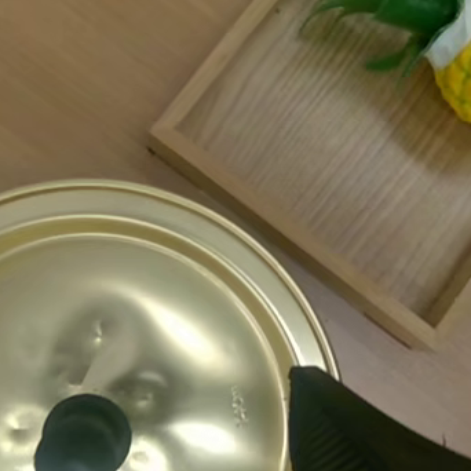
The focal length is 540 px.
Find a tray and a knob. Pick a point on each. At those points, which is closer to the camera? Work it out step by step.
Tray: pixel (288, 241), depth ~ 23.7 cm
Knob: pixel (80, 446), depth ~ 14.5 cm
Compare the depths: 14.5 < 23.7
Closer to the camera: knob
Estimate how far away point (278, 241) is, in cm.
24.6
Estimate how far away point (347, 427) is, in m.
0.09
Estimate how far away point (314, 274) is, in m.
0.25
